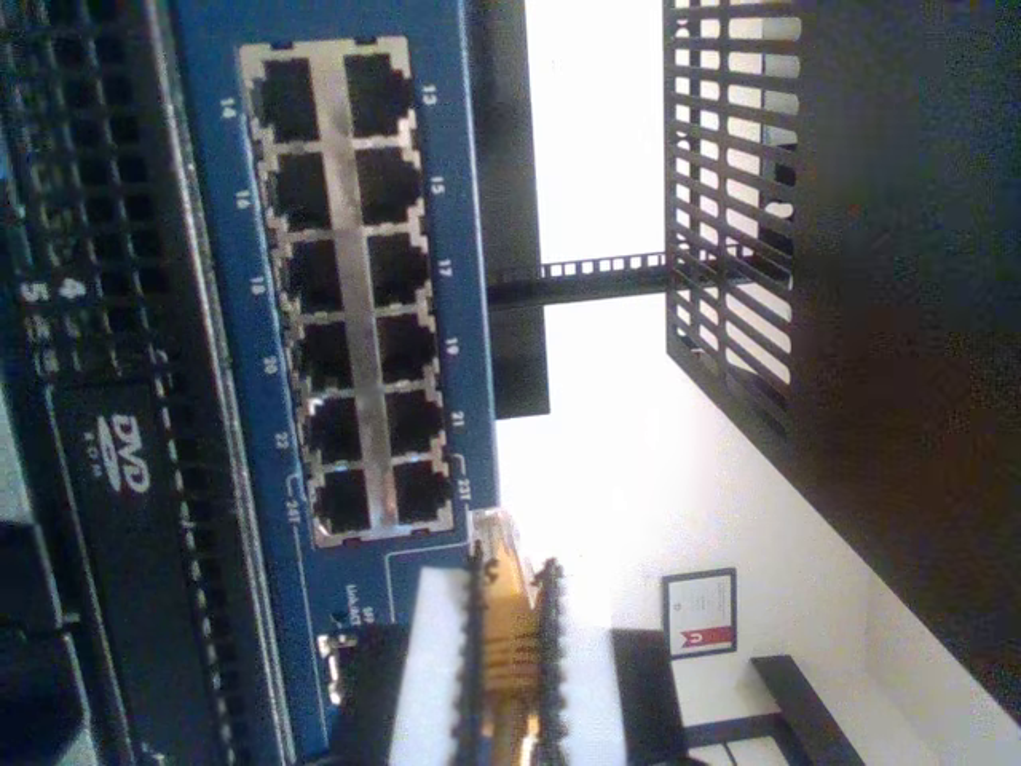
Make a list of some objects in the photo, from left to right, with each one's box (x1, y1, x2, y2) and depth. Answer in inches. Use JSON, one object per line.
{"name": "blue network switch", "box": [171, 0, 496, 760], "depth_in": 6.3}
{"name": "framed certificate", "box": [662, 568, 737, 659], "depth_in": 185.4}

